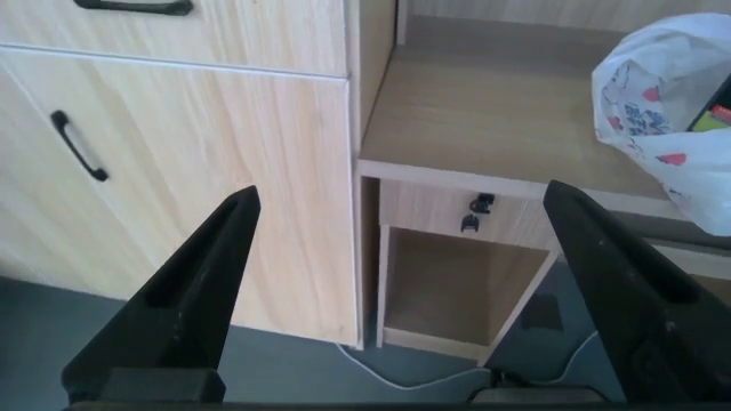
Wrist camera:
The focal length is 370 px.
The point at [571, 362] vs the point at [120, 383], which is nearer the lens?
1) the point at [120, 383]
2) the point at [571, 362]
1)
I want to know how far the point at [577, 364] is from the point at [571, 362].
0.6 inches
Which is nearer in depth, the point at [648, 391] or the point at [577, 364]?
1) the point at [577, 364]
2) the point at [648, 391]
2)
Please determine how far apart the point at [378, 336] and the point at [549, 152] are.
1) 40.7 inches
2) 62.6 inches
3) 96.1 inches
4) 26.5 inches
4)
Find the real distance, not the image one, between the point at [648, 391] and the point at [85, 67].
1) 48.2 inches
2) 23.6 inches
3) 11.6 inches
2)
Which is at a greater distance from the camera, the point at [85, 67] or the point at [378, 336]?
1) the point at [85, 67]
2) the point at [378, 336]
2)
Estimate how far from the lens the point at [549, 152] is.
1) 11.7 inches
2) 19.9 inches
2)
